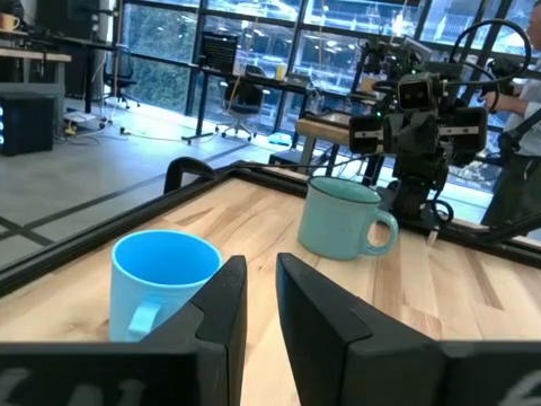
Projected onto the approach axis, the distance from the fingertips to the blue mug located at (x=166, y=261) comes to 0.20 m.
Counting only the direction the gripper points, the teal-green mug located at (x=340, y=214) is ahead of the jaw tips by 0.38 m.
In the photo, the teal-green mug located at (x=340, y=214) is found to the right of the gripper.
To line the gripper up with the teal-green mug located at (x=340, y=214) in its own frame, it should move 0.15 m to the right and 0.13 m down.
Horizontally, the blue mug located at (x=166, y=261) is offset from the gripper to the left.
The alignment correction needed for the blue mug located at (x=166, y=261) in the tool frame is 0.06 m to the left and 0.10 m down.
